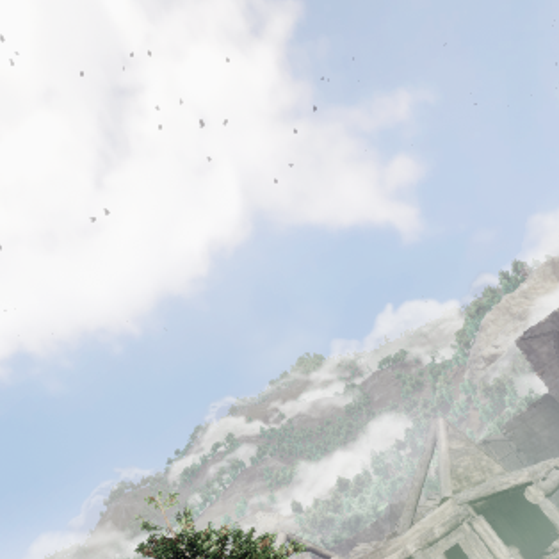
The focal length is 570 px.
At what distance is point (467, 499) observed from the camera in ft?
52.9

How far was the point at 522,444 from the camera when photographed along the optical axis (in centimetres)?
4038

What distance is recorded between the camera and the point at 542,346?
39609 mm

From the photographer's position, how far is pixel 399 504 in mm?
41027

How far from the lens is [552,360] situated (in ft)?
128

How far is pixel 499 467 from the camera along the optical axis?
2256cm

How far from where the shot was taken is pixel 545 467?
18.3 m

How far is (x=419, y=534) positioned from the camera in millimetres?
16732

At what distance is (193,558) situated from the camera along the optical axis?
29.2ft
